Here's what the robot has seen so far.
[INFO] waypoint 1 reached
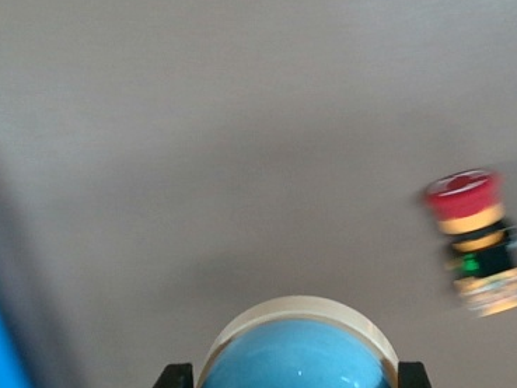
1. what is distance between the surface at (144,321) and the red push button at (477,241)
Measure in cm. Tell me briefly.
Around 21.6 centimetres.
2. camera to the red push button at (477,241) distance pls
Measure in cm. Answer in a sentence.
I'd estimate 28.4 centimetres.
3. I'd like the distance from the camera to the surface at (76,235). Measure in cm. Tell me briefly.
Roughly 35.9 centimetres.
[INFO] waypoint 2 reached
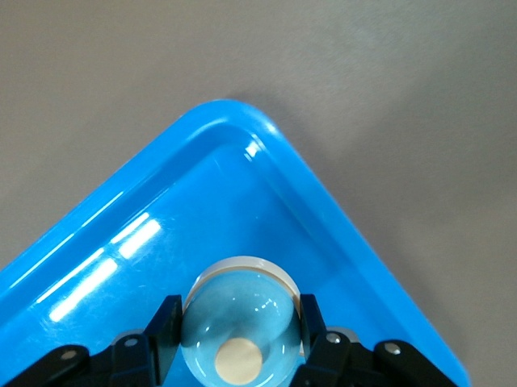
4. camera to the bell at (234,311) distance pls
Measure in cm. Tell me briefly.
Roughly 13.4 centimetres from the viewpoint.
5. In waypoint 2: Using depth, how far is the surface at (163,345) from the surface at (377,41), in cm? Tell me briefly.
Close to 21.2 centimetres.
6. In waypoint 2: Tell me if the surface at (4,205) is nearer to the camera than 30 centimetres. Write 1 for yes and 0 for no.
1
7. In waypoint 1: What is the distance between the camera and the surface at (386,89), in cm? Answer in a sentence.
Its depth is about 30.0 centimetres.
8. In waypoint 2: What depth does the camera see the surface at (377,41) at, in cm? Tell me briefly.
Close to 20.2 centimetres.
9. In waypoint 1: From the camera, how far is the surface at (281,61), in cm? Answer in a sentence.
The depth is 30.8 centimetres.
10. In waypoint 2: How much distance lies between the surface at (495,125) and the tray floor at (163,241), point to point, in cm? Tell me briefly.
roughly 24.0 centimetres
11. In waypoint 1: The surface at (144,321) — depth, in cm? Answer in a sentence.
It's 36.5 centimetres away.
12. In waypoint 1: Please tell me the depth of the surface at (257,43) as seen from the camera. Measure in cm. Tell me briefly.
30.8 centimetres from the camera.
